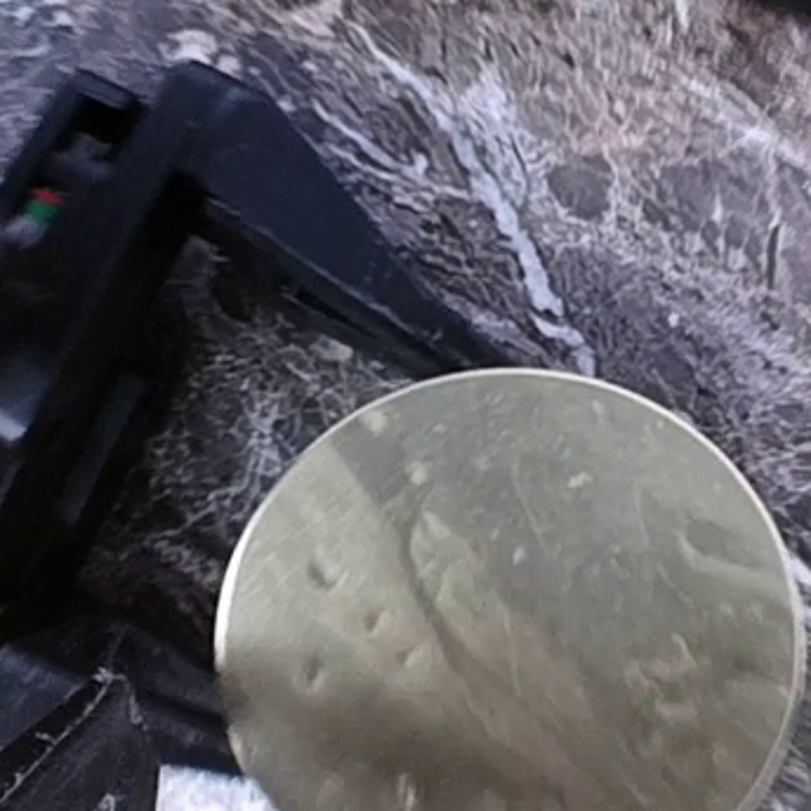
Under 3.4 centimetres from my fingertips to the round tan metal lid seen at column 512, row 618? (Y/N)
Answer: Y
